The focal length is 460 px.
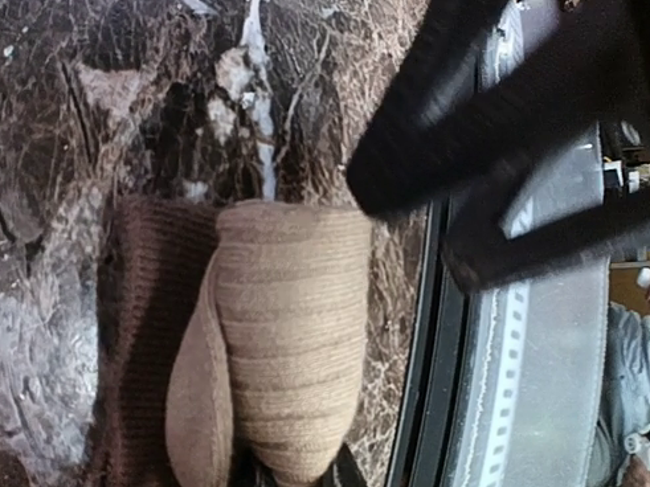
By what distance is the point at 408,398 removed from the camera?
0.531ft

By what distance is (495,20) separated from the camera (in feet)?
0.217

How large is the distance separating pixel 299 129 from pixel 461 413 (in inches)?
5.79

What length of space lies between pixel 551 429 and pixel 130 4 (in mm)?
380

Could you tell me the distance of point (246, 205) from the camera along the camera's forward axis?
8.2 cm

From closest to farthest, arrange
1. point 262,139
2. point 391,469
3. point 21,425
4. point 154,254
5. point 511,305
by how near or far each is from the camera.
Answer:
point 21,425 → point 154,254 → point 262,139 → point 391,469 → point 511,305

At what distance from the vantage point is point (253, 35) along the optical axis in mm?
115

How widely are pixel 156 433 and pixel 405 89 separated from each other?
0.083 m

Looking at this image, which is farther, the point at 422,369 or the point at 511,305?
the point at 511,305

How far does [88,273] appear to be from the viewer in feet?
0.263

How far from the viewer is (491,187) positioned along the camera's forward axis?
0.097m

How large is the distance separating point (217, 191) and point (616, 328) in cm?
90.3

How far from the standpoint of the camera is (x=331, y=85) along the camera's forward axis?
0.452 feet

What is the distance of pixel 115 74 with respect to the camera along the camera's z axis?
85mm

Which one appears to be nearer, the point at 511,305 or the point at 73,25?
the point at 73,25

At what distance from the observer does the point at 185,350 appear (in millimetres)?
79

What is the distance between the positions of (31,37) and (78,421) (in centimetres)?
7.7

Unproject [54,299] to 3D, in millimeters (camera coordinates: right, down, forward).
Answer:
(-50, 11, 75)

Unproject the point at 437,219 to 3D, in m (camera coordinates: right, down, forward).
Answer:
(0.046, -0.010, 0.183)

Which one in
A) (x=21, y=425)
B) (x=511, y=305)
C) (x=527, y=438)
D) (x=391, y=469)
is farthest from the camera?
(x=527, y=438)

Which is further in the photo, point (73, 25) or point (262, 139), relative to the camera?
point (262, 139)

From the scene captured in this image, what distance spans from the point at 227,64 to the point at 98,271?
0.200ft

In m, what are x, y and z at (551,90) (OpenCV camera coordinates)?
(0.030, -0.019, 0.052)
